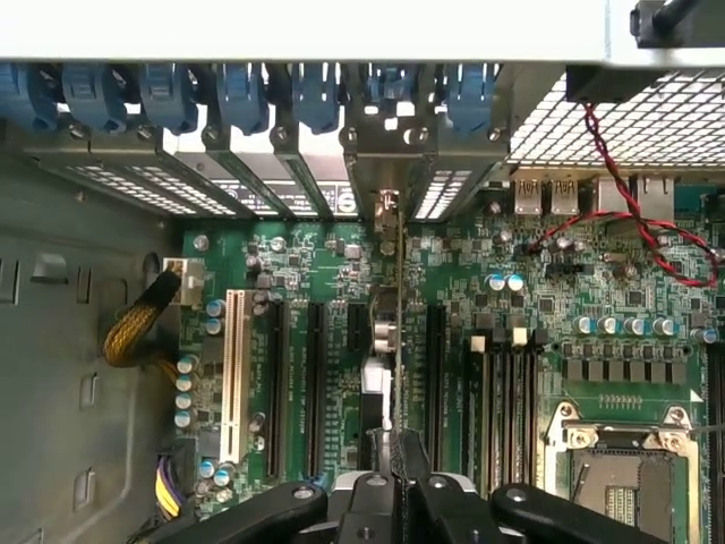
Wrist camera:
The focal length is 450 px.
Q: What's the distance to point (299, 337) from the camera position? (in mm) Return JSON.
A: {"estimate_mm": 236}
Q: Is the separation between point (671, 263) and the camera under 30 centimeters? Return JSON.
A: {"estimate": true}
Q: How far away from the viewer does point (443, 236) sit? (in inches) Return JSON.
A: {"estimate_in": 9.3}
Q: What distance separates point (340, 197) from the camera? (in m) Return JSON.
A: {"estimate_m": 0.201}
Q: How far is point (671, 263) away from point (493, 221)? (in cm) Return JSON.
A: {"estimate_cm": 9.5}
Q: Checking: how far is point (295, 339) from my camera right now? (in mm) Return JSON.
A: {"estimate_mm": 236}
